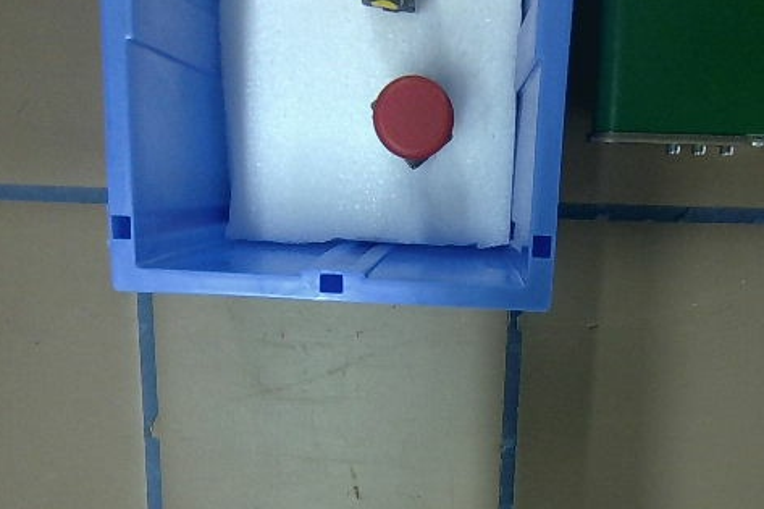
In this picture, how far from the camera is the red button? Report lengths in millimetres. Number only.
352

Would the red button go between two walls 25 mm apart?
no

